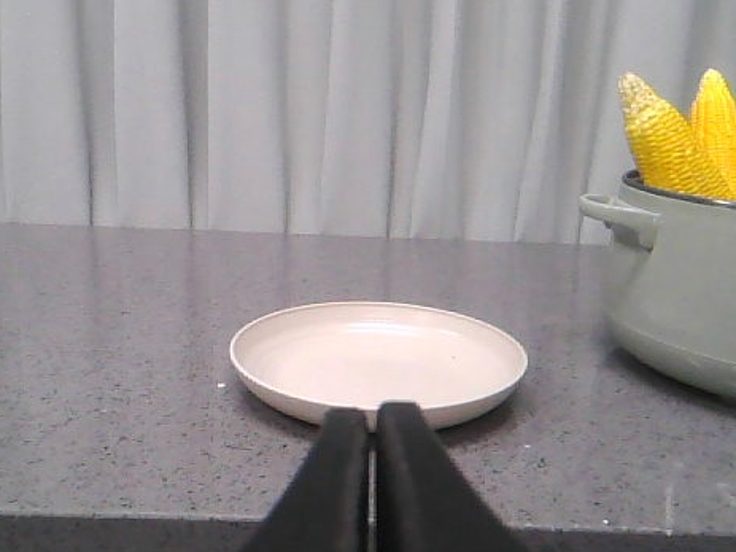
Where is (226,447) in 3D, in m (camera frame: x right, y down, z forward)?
(-0.079, 0.096, 0.443)

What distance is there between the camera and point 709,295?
494 mm

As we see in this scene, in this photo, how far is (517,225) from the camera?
0.989m

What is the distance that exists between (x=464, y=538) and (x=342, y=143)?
896 millimetres

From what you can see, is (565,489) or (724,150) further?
(724,150)

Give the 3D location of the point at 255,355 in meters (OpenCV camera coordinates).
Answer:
(-0.075, 0.053, 0.527)

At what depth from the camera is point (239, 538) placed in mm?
377

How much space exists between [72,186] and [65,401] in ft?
1.800

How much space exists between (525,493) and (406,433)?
0.324m

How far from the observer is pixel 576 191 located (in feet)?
3.208

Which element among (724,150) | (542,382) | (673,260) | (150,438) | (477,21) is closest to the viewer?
(150,438)

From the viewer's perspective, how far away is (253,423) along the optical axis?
47.0 centimetres

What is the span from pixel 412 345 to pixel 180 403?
175 mm

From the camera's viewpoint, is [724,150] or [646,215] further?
[724,150]

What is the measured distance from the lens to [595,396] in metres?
0.527

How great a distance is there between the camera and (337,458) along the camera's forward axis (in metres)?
0.099

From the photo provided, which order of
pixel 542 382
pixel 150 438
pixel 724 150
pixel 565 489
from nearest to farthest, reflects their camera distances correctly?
pixel 565 489 → pixel 150 438 → pixel 542 382 → pixel 724 150

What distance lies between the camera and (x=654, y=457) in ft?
1.476

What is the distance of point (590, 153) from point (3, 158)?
722 mm

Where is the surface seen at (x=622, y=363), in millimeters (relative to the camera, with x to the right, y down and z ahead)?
(189, 65, 589)

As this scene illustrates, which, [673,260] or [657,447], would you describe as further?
[673,260]

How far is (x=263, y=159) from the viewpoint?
3.167ft

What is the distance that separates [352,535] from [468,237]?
926 millimetres
